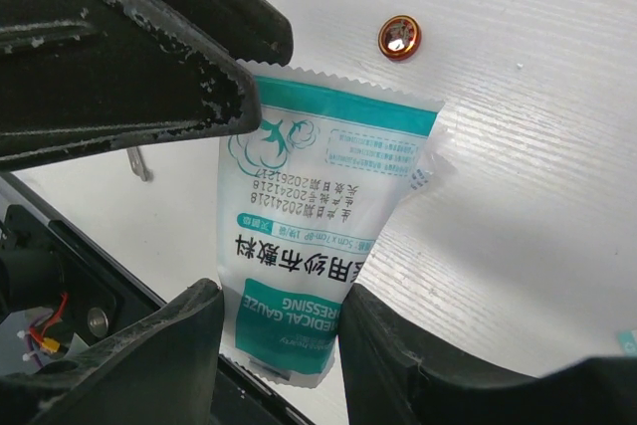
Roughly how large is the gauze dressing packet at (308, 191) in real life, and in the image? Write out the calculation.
True size ≈ 9.4 cm
Edge pixels: (251, 369), (345, 79)
Size in pixels = √((345 - 251)² + (369 - 79)²) = 305 px
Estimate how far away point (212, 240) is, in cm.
35.8
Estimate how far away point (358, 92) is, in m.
0.112
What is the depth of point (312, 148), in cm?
11.6
